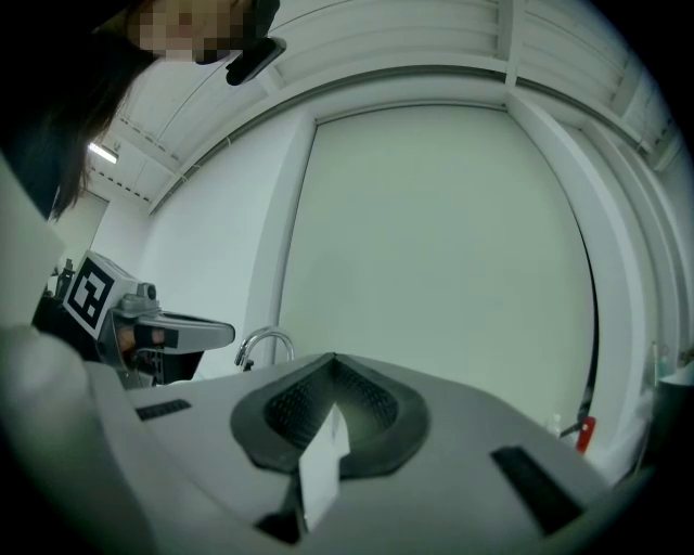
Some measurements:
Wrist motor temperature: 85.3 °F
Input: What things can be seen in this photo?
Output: A person with a blurred face, a chrome faucet, a device with a black-and-white square marker, a gripper, a thin white piece held near it, a red object and a large pale panel.
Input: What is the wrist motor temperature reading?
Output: 85.3 °F
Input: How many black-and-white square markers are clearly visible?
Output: One.
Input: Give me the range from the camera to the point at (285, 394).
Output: Roughly 0.064 metres
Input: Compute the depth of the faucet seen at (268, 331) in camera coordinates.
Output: Roughly 0.309 metres
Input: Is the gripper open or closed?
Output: It looks closed or nearly closed.
